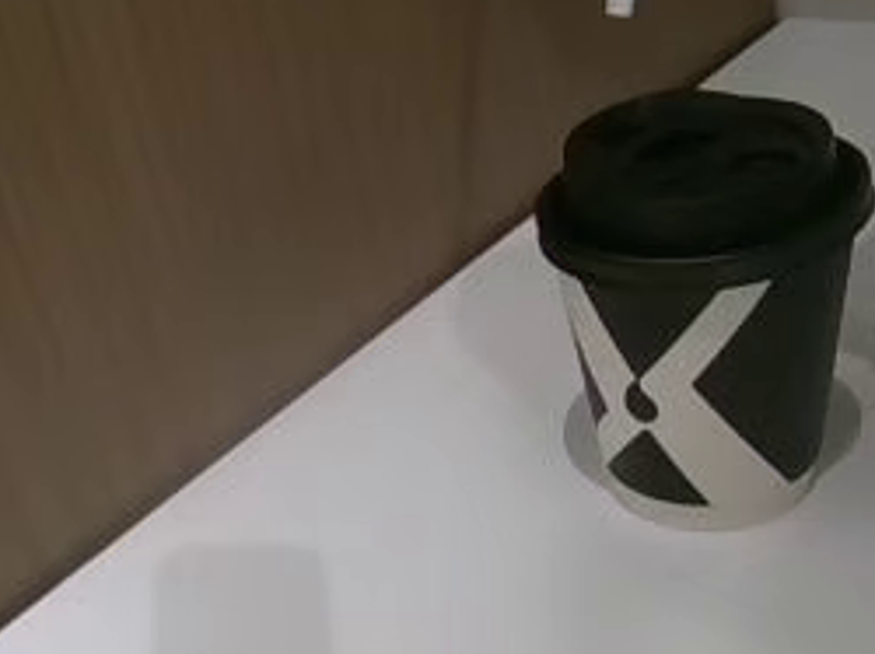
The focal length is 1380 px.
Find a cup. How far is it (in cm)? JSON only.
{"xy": [705, 215], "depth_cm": 34.7}
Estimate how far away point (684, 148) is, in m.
0.370
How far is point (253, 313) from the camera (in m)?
0.492
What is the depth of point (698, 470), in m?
0.396
